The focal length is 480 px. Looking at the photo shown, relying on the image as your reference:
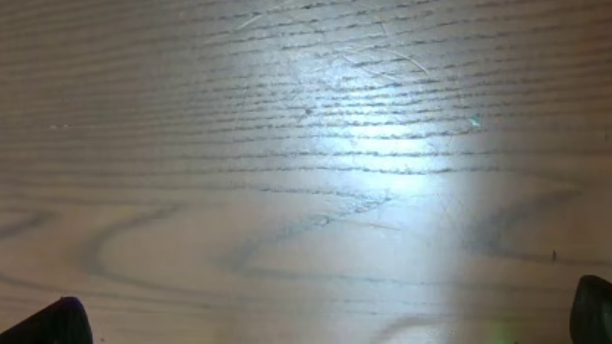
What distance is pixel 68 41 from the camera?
205 mm

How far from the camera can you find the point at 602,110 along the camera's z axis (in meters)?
0.18

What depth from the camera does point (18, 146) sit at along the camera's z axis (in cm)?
25.0

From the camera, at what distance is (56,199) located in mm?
270

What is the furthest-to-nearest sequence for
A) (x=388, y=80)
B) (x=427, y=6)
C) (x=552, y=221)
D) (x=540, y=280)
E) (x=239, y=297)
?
1. (x=239, y=297)
2. (x=540, y=280)
3. (x=552, y=221)
4. (x=388, y=80)
5. (x=427, y=6)

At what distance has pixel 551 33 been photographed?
168 mm

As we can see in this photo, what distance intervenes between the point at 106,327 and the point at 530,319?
0.28m

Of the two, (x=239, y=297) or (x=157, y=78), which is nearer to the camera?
(x=157, y=78)

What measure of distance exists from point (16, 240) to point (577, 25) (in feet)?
1.06

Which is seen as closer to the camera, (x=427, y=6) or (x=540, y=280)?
(x=427, y=6)

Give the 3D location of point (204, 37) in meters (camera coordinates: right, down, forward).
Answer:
(-0.041, -0.055, 0.193)

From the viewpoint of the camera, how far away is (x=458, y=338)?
0.945 feet

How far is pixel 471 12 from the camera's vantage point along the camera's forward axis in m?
0.17

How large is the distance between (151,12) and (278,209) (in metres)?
0.11

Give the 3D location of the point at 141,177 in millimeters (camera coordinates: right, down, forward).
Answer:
(-85, 2, 248)

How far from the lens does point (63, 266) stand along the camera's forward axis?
310 mm

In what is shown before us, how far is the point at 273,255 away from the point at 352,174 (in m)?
0.08

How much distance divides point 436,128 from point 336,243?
8.7 centimetres

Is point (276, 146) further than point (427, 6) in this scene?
Yes

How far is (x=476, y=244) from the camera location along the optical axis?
9.38 inches

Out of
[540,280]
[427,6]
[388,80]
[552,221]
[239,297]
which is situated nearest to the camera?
[427,6]

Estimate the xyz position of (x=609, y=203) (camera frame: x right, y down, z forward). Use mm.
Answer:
(136, 14, 209)

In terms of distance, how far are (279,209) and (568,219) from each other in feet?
0.45
